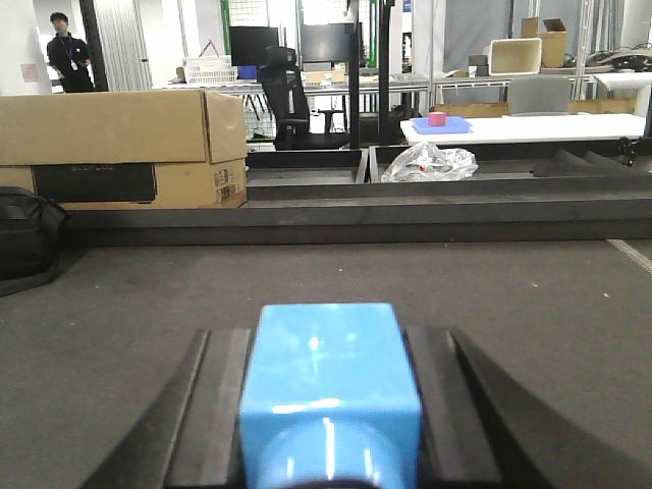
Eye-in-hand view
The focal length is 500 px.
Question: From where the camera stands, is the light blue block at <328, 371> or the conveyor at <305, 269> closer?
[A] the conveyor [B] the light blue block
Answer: B

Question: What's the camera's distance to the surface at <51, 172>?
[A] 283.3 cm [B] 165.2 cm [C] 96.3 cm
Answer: C

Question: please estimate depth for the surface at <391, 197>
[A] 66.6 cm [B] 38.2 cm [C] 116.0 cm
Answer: C

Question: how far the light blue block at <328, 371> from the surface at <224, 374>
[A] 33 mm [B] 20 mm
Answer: B

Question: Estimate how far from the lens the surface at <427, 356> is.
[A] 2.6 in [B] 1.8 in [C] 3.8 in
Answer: C

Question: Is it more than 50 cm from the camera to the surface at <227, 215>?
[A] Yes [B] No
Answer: A

